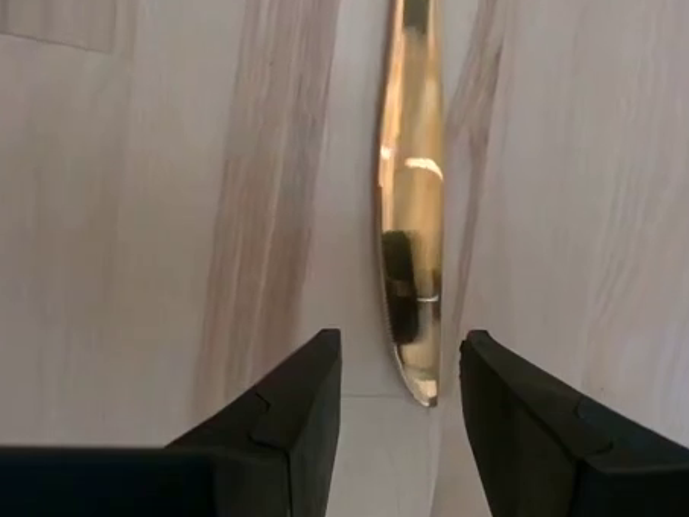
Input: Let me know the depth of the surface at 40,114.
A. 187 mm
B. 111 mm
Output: B
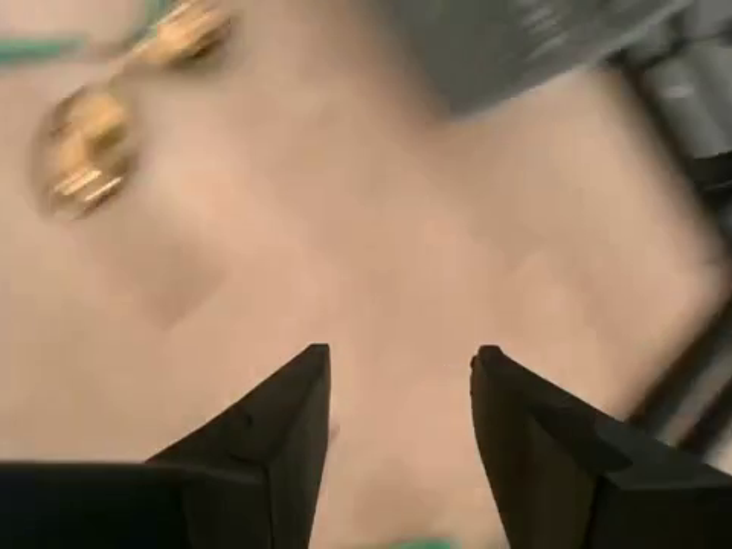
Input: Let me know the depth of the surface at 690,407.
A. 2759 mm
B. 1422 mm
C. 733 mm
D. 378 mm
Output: D
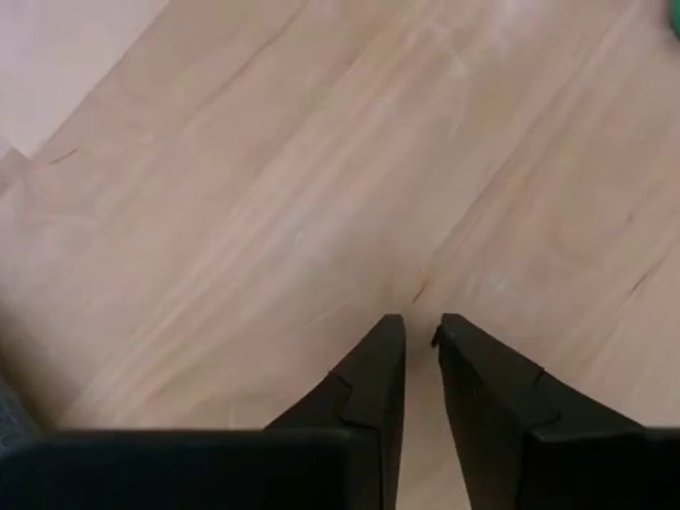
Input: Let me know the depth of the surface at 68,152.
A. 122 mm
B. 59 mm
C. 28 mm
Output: A
